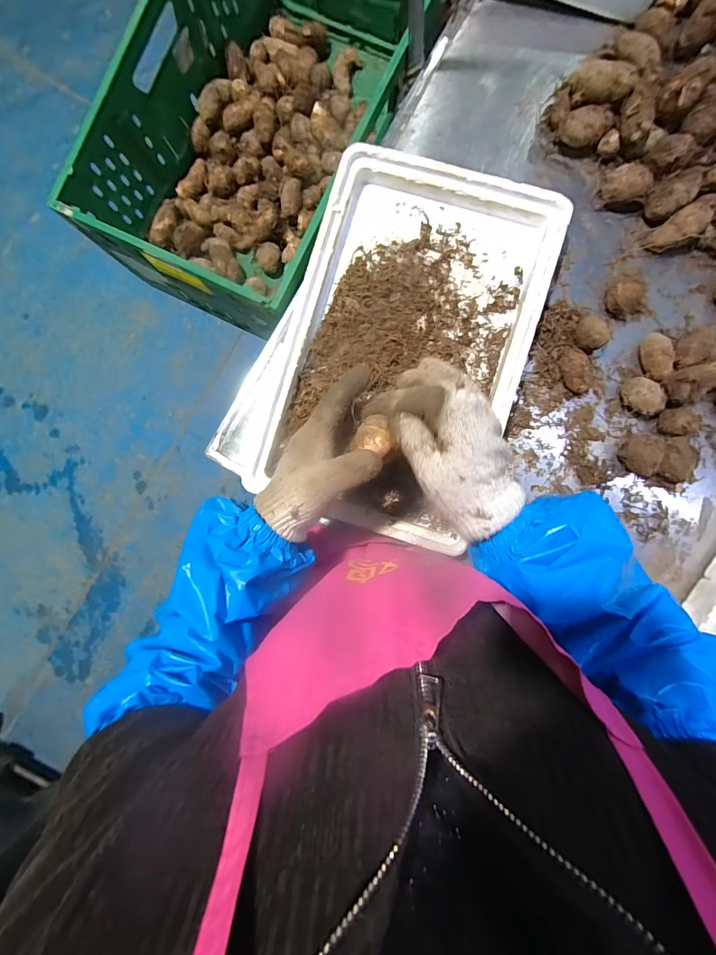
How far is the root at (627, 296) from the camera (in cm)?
47.9
